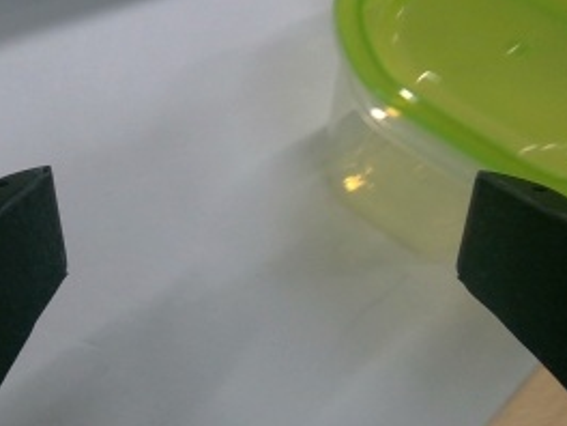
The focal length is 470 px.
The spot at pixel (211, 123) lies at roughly 17.3 centimetres from the camera.
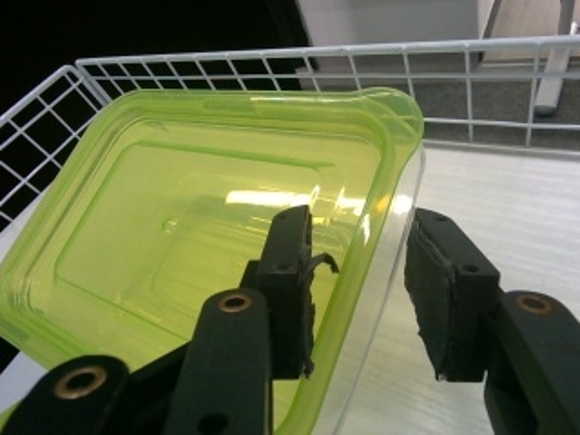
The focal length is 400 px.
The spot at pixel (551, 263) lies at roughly 13.3 centimetres from the camera.
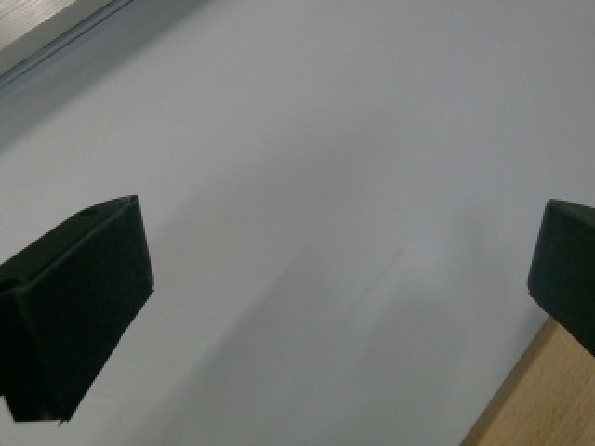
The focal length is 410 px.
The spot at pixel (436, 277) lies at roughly 12.4 centimetres from the camera.
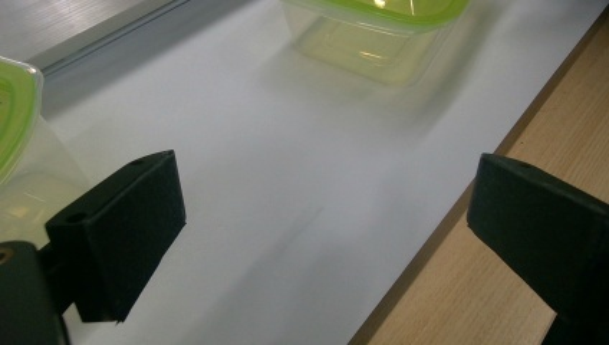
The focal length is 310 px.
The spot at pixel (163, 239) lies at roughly 8.7 centimetres from the camera.
